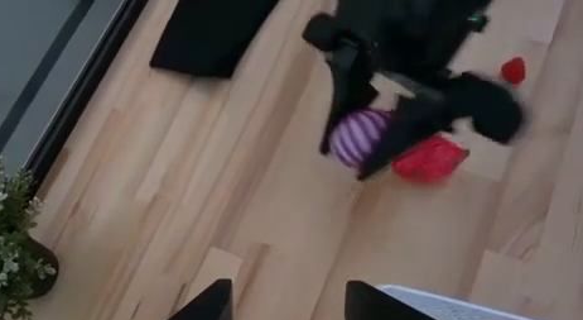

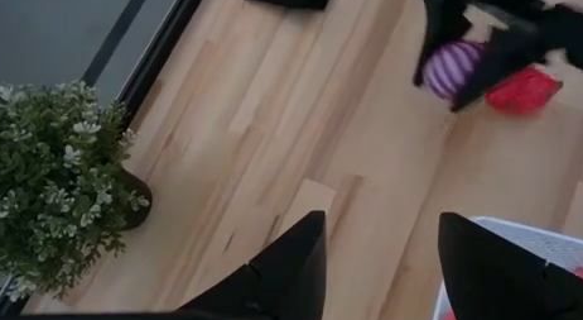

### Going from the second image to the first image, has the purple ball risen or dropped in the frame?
Dropped

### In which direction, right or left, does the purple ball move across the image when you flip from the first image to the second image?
Right

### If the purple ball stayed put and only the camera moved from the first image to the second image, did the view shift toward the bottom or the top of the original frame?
The bottom

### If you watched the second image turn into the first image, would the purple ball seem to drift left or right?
Left

